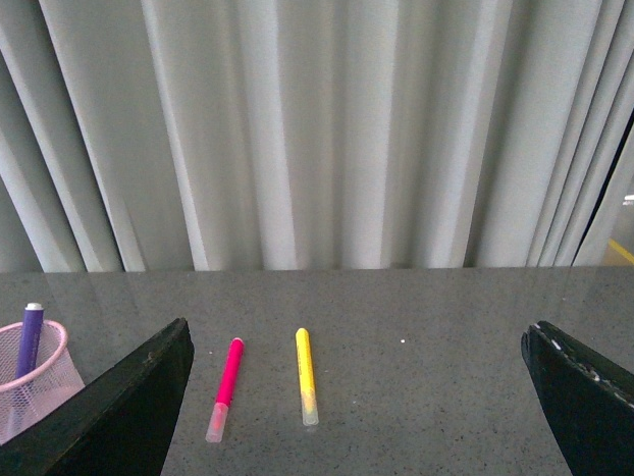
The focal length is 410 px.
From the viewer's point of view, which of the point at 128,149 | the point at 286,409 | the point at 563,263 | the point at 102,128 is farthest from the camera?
the point at 563,263

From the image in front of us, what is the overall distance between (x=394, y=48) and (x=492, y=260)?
0.378m

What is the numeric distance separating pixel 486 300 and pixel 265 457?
374 millimetres

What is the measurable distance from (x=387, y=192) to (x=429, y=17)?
0.767 ft

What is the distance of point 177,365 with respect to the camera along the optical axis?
0.092 m

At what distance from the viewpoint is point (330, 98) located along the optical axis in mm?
583

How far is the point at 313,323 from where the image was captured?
544mm

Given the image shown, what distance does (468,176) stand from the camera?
572 millimetres

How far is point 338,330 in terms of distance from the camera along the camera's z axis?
0.530 meters

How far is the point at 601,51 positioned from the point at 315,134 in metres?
0.365

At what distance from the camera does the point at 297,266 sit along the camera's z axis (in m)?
0.671

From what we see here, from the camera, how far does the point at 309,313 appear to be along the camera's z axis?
563 mm

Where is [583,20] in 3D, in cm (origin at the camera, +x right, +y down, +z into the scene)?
(29.9, -24.4, 45.3)

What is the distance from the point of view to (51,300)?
607mm

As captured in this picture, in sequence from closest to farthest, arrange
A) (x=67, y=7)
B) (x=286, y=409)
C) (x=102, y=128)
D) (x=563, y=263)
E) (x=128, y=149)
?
(x=286, y=409), (x=67, y=7), (x=102, y=128), (x=128, y=149), (x=563, y=263)

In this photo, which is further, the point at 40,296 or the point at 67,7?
the point at 40,296

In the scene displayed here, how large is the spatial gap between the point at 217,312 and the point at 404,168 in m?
0.350

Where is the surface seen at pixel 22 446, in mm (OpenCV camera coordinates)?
(-44, 32, 61)

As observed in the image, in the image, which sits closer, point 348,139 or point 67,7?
point 67,7

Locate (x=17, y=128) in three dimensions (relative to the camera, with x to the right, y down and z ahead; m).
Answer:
(-0.400, -0.146, 0.540)

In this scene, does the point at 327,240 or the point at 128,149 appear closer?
the point at 128,149

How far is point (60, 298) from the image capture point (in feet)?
2.004

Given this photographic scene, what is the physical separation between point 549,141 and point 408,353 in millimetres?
334
